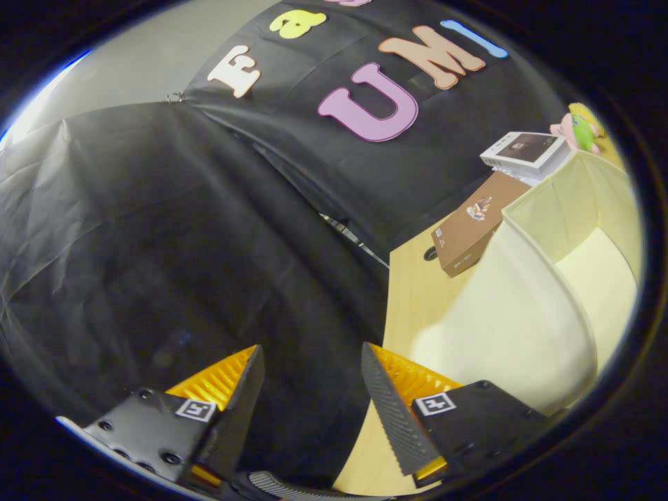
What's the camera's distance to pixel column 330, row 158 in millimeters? 795
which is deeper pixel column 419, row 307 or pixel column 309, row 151 pixel column 309, row 151
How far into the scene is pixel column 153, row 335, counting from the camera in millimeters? 325
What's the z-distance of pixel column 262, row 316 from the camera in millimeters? 513
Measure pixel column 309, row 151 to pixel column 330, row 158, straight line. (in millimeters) 91
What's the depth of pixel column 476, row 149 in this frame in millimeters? 622
